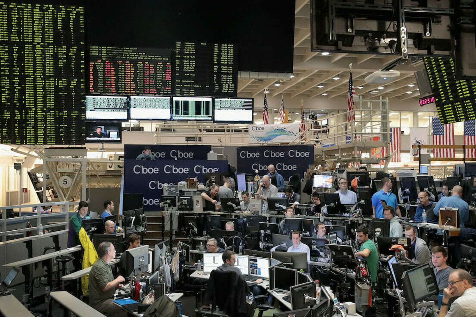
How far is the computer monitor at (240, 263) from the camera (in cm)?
773.8
